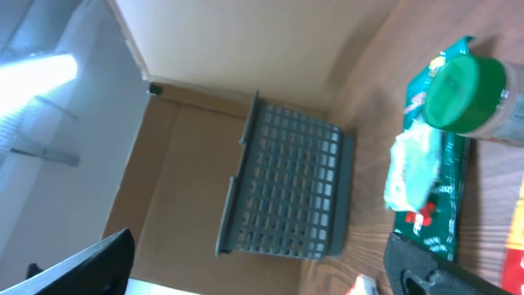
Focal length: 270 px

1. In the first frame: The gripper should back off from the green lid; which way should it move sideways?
left
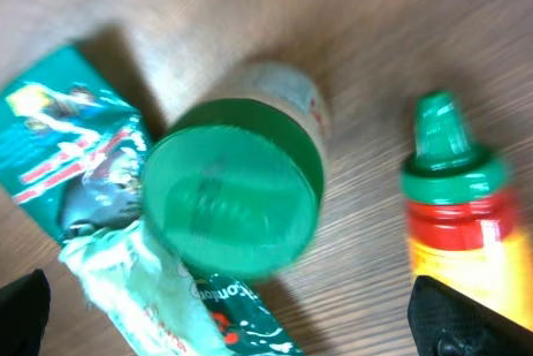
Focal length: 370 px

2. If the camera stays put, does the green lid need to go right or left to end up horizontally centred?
left
